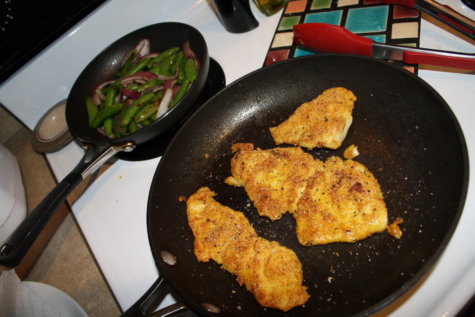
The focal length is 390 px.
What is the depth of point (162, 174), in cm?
39.4
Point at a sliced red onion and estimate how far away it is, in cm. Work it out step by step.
Pixel: (139, 76)
Edge pixels: (120, 80), (156, 75)
Size in pixels = √((156 - 120)² + (80 - 75)²) = 36 px
Actual size ≈ 4.7 cm
Depth = focal length · actual size / size in pixels = 390 · 4.7 / 36 = 50.9 cm
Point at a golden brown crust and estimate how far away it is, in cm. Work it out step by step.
Pixel: (245, 252)
Edge pixels: (186, 200), (303, 303)
Size in pixels = √((303 - 186)² + (303 - 200)²) = 156 px
Actual size ≈ 13.8 cm
Depth = focal length · actual size / size in pixels = 390 · 13.8 / 156 = 34.5 cm
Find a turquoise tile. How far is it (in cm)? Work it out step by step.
Pixel: (367, 19)
Edge pixels: (345, 24), (387, 15)
Size in pixels = √((387 - 345)² + (24 - 15)²) = 43 px
Actual size ≈ 5.0 cm
Depth = focal length · actual size / size in pixels = 390 · 5.0 / 43 = 45.3 cm
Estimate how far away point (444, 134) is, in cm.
32.8
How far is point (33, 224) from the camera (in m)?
0.36
